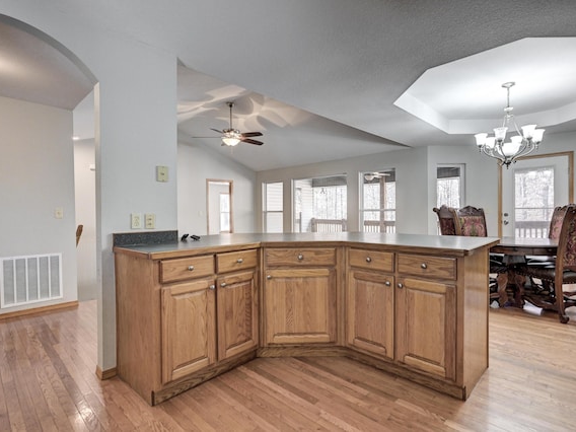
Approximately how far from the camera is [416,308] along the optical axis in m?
2.00

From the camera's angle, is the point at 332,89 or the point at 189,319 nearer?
the point at 189,319

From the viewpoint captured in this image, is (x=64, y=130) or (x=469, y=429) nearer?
(x=469, y=429)

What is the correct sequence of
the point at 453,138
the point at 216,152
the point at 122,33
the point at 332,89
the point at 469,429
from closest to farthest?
1. the point at 469,429
2. the point at 122,33
3. the point at 332,89
4. the point at 453,138
5. the point at 216,152

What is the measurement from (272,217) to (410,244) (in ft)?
21.5

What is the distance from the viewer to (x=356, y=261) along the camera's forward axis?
2.30m

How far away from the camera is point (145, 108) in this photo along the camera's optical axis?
229cm

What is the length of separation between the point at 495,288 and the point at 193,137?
6.49m

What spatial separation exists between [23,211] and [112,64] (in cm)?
246

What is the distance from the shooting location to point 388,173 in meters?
6.39

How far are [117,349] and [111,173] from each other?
1.21 meters

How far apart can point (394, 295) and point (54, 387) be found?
227 centimetres

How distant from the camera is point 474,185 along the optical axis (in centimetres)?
574

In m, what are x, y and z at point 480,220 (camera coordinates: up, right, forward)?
(-0.06, 2.67, 4.41)

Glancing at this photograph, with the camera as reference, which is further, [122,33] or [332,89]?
[332,89]

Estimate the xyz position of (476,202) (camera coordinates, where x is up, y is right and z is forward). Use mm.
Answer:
(248, 3412, 5745)

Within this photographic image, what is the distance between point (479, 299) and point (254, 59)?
241cm

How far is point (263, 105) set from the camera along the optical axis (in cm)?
523

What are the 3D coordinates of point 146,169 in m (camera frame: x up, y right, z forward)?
(0.34, -1.03, 2.30)

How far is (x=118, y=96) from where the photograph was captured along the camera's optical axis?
7.14 feet

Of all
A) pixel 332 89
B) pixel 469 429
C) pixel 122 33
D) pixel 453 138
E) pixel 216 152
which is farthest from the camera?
pixel 216 152

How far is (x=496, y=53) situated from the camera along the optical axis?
2.95 m

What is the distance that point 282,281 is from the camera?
2.37m
